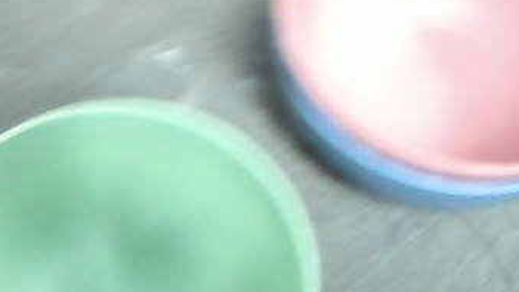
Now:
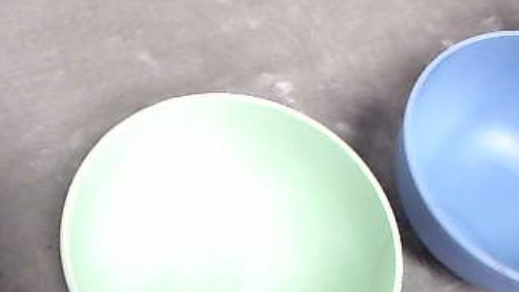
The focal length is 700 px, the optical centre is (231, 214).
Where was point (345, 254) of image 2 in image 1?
[257, 253]
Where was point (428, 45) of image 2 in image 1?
out of view
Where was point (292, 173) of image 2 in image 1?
[177, 172]
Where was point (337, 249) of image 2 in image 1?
[248, 249]
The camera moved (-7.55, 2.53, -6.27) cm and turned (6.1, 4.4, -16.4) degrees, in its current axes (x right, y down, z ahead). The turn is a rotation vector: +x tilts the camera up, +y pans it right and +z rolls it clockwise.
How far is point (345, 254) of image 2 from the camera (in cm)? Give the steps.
Same point in image 1: (257, 253)
Lens distortion: small
With the camera's turn undone = (257, 253) rotated by (-6.1, -4.4, 16.4) degrees = (181, 326)
Parallax in x = 181 - 345 = -164 px
Pixels from centre = 181 - 231 = -50 px
Depth = (focal length * move right - pixels from centre * move ahead) / parallax = (700 * (-7.55) - (-50) * (-6.27)) / (-164) = (-5285 - 313.5) / (-164) = -5598.5 / (-164) = 34.1 cm
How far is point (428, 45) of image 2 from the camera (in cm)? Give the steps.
Same point in image 1: out of view, so can't triangulate
Estimated depth ≈ 48.7 cm
